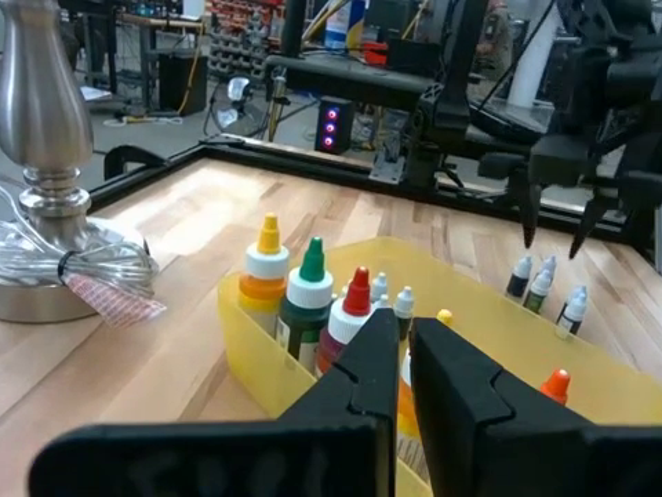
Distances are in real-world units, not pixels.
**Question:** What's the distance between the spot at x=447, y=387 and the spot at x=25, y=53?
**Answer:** 0.414 m

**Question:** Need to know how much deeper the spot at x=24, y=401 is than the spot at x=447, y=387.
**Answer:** 0.254 m

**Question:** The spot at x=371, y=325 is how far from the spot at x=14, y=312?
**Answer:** 0.420 m

